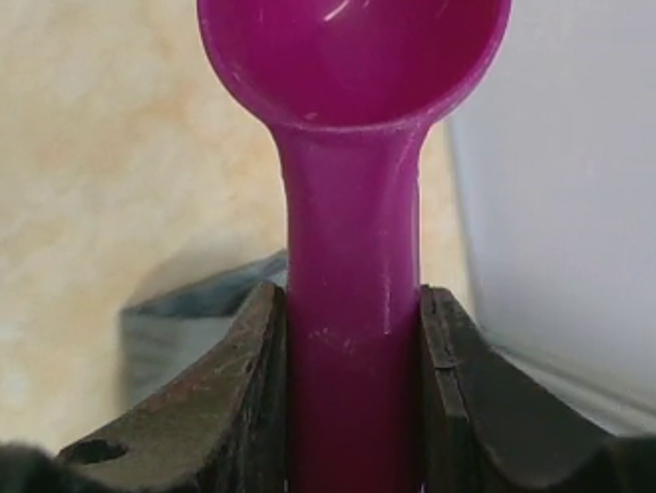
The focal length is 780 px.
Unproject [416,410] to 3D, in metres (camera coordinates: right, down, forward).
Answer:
(0.015, 0.027, 0.132)

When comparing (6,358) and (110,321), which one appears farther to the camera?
(110,321)

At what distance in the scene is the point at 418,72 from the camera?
138 millimetres

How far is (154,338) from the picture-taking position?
396mm

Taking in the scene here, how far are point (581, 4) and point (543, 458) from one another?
0.45 metres

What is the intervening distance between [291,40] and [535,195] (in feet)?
1.60

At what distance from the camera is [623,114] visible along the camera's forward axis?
0.50m

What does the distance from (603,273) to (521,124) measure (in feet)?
0.46

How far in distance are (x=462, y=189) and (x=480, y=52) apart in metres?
0.51

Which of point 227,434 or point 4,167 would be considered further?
point 4,167

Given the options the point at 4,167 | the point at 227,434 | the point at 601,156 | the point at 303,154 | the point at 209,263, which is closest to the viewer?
the point at 227,434

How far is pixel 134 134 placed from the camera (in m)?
0.38

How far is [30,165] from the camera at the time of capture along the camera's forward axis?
34.4 cm

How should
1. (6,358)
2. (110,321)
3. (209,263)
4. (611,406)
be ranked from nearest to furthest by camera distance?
(6,358) < (110,321) < (209,263) < (611,406)

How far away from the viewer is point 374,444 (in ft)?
0.43

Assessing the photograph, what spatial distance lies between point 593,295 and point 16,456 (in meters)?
0.64

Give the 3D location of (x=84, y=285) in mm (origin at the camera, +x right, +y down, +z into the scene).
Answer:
(-116, 18, 384)

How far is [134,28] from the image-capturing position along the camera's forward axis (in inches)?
14.15

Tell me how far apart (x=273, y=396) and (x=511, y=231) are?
574 mm

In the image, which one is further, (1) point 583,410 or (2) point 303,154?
(1) point 583,410

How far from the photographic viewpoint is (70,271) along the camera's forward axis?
375 millimetres

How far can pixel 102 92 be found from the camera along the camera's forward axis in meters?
0.36

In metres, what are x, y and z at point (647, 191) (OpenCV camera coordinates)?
(0.222, -0.038, 0.525)
